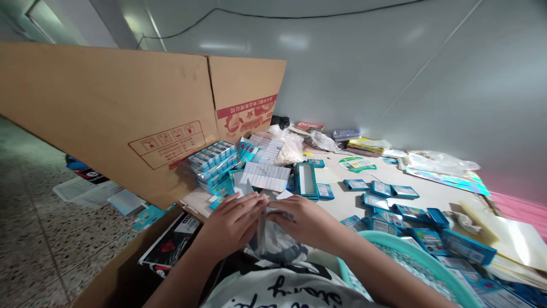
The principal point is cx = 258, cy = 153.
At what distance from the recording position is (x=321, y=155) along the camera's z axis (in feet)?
3.35

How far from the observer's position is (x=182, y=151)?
52.0 centimetres

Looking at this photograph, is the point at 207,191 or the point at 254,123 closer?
the point at 207,191

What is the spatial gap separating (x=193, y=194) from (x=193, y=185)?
0.07 metres

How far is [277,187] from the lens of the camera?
701mm

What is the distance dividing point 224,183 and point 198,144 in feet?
1.16

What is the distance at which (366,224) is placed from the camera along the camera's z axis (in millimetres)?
559

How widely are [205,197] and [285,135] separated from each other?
670 millimetres

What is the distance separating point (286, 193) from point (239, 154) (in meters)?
0.39

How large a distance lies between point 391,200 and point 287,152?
0.62 meters

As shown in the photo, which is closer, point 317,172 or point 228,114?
point 228,114

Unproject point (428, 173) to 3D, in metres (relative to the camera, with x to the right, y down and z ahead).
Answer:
(1.049, 0.165, 0.824)

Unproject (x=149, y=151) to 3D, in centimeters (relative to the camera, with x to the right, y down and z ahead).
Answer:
(-34.0, -0.7, 41.5)

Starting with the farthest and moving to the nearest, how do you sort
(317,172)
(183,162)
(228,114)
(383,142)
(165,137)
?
(383,142), (317,172), (228,114), (183,162), (165,137)

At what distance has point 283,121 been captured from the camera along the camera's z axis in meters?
1.21

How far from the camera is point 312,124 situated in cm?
119.1

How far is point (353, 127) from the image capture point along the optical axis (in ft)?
3.43

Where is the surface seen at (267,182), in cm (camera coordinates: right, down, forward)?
(4.7, 20.6, 71.4)

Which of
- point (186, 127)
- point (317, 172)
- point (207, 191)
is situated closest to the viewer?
point (186, 127)

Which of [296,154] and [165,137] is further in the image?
[296,154]

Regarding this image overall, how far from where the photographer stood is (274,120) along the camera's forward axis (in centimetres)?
119.1

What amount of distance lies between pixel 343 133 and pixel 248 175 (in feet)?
2.83

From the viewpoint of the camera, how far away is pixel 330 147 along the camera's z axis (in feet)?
3.27
